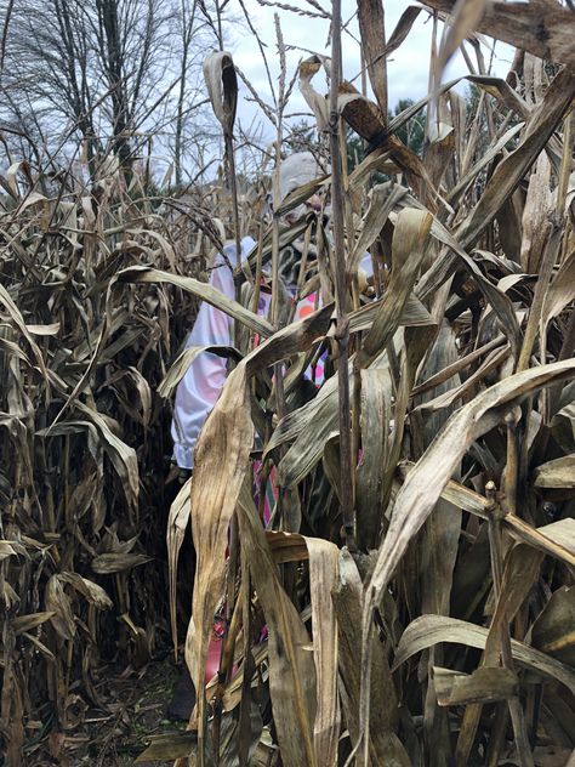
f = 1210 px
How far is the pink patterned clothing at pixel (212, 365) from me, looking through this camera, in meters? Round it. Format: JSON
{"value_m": 3.2}
